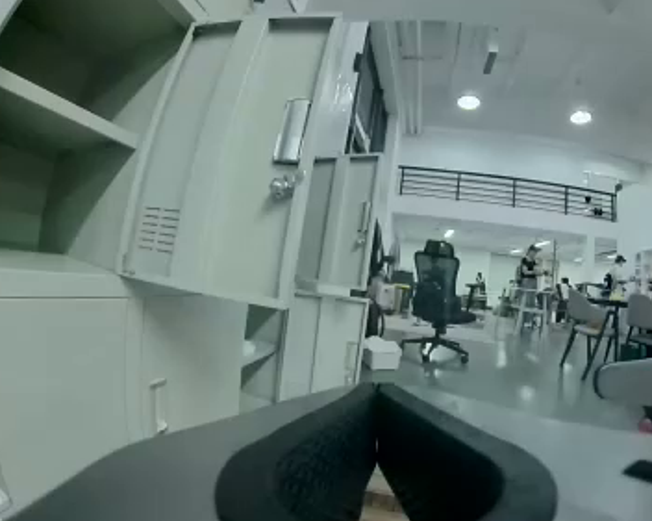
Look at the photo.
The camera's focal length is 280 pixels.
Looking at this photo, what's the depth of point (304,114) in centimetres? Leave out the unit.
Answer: 37
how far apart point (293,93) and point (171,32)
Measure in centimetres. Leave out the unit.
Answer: 29
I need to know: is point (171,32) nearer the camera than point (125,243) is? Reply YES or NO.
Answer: NO
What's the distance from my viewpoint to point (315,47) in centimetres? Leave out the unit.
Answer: 37
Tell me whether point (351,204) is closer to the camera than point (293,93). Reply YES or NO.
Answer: NO
